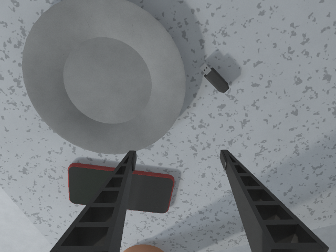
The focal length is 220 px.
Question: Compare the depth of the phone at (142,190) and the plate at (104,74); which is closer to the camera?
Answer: It's the plate.

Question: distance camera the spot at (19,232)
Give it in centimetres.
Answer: 149.6 centimetres from the camera.

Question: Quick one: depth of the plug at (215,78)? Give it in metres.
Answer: I'd estimate 0.258 metres.

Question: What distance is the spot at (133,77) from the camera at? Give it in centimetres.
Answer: The camera is 26.5 centimetres from the spot at (133,77).

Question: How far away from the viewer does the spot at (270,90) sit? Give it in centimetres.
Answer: The depth is 27.7 centimetres.

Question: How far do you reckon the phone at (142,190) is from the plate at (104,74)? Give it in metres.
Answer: Around 0.178 metres, point to point.

